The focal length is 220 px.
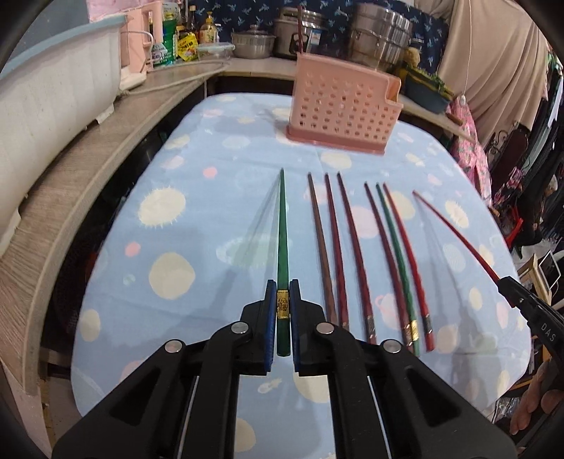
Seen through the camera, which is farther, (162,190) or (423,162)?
(423,162)

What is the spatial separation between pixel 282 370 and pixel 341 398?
0.124 metres

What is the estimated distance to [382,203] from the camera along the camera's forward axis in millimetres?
270

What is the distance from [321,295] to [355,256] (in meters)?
0.059

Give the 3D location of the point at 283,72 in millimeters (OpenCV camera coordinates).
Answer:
(4, -487, 548)

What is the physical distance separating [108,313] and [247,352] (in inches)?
6.83

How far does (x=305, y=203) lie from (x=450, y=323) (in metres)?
0.228

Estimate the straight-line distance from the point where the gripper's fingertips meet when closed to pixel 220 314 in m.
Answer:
0.073

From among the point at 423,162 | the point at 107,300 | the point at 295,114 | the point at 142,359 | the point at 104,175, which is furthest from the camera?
the point at 423,162

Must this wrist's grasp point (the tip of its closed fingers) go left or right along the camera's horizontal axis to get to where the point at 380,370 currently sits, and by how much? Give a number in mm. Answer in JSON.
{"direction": "right", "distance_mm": 33}

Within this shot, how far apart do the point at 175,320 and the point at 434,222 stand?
0.347 meters

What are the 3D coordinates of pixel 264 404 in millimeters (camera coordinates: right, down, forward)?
(-14, 134, 125)

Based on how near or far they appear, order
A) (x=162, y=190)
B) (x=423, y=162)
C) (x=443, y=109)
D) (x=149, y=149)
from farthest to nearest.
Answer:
(x=443, y=109), (x=149, y=149), (x=423, y=162), (x=162, y=190)

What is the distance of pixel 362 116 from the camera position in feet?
0.979

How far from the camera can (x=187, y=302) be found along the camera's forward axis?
168 millimetres

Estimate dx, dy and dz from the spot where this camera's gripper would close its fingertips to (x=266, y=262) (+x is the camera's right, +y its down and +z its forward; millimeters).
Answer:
(-15, -4, 71)

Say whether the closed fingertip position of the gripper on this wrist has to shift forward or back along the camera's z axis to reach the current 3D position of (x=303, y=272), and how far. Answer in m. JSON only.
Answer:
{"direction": "forward", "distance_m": 0.069}

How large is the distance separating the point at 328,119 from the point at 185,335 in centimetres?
34.0

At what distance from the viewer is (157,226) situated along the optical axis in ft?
0.684

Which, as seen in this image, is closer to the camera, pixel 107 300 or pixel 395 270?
pixel 107 300

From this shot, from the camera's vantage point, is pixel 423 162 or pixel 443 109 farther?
pixel 443 109

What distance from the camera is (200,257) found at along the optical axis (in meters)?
0.196

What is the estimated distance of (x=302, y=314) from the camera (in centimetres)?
8.7

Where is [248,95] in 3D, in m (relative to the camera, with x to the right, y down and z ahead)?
(-0.085, -0.334, 0.465)

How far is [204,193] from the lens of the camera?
0.244 m

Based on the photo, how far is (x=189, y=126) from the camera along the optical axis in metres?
0.338

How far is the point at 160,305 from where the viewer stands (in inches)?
6.33
